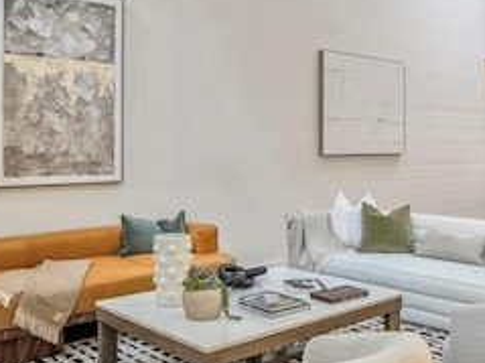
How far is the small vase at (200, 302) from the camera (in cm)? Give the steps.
Endpoints: (182, 304), (224, 304)
Real size ≈ 19.5 cm
Apparent size = 224 - 182 = 42 px
Focal length ≈ 620 px
Depth = focal length * real size / apparent size = 620 * 19.5 / 42 = 287.9 cm
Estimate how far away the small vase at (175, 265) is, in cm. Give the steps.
Endpoints: (171, 233), (172, 307)
Real size ≈ 37.6 cm
Apparent size = sqrt((172 - 171)^2 + (307 - 233)^2) = 74 px
Depth = focal length * real size / apparent size = 620 * 37.6 / 74 = 315.0 cm
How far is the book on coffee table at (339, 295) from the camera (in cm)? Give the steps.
Endpoints: (312, 299), (367, 289)
Real size ≈ 29.8 cm
Apparent size = sqrt((367 - 312)^2 + (299 - 289)^2) = 56 px
Depth = focal length * real size / apparent size = 620 * 29.8 / 56 = 329.9 cm
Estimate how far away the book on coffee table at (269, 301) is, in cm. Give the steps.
Endpoints: (237, 303), (309, 303)
Real size ≈ 36.3 cm
Apparent size = 309 - 237 = 72 px
Depth = focal length * real size / apparent size = 620 * 36.3 / 72 = 312.6 cm
